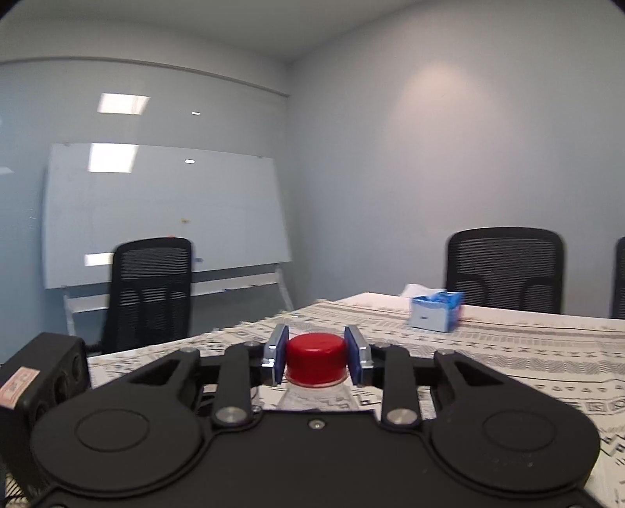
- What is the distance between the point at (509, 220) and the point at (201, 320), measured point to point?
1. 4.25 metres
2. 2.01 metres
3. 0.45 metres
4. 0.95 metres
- 2
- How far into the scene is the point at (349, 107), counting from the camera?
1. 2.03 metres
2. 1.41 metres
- 1
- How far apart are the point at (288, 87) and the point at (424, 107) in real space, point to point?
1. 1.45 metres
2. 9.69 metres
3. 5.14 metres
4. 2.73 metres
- 1
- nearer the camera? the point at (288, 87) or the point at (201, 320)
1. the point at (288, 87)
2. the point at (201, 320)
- 2
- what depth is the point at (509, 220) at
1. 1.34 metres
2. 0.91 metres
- 1
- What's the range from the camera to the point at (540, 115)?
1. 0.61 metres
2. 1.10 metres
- 2
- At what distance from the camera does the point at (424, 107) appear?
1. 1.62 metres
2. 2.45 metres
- 1
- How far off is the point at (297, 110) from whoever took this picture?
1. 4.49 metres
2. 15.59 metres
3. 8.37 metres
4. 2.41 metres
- 4
